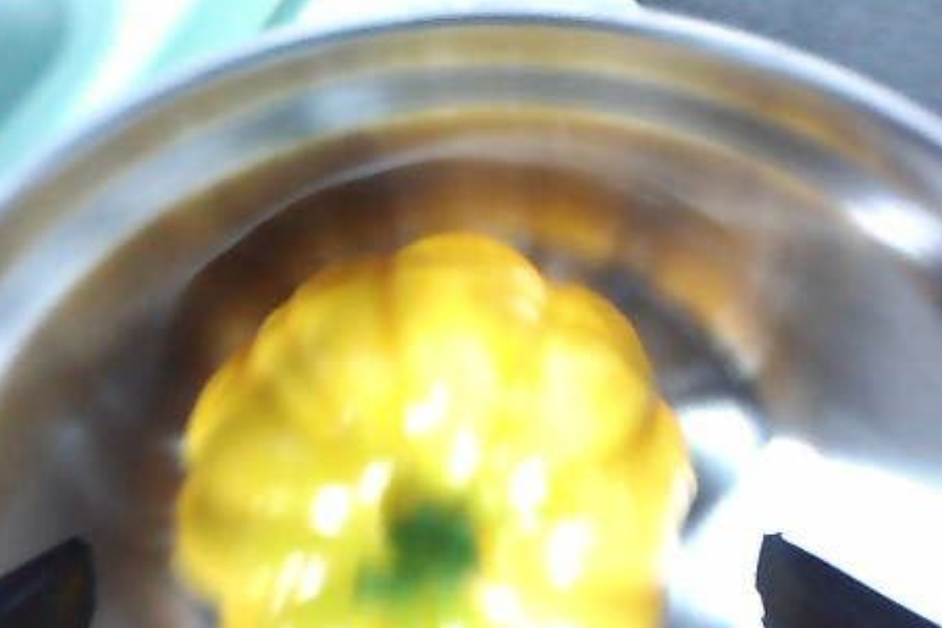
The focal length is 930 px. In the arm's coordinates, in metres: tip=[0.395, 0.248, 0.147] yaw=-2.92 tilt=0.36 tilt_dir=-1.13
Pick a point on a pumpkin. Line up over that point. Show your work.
Pumpkin: at (439, 498)
Spot straight below the gripper: (434, 555)
Gap right in the picture ≈ 0.001 m
Gap up in the picture ≈ 0.008 m
Picture right, in the arm's axes = (cos(yaw), sin(yaw)) = (cos(-2.92), sin(-2.92)) = (-0.976, -0.220)
Picture up, in the arm's axes = (-sin(yaw), cos(yaw)) = (0.220, -0.976)
Move = gap right × picture right + gap up × picture up = 0.001 × (-0.976, -0.220) + 0.008 × (0.220, -0.976) = (0.001, -0.008) m
New position = tip + move = (0.395, 0.248) + (0.001, -0.008) = (0.396, 0.240) m
Distance to move = √(0.001² + (-0.008)²) = 0.008 m
Already lined up (within 0.02 m)? 0.008 < 0.02, so yes
